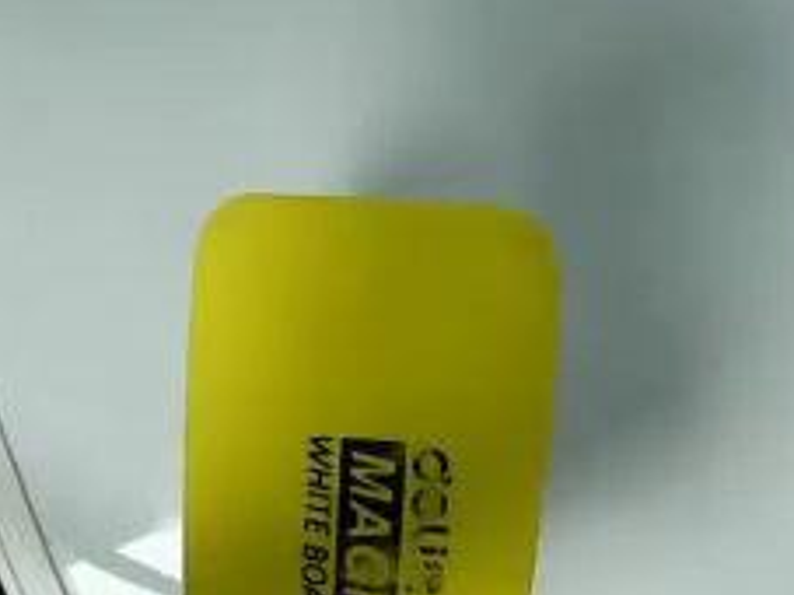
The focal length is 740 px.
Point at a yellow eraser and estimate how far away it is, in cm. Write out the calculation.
Location: (372, 337)
Edge pixels: (185, 543), (534, 559)
Apparent size = √((534 - 185)² + (559 - 543)²) = 349 px
Actual size ≈ 4.3 cm
Distance = focal length · actual size / apparent size = 740 · 4.3 / 349 = 9.1 cm
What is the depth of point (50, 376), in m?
0.180
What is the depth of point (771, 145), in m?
0.179
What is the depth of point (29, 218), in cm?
18.1
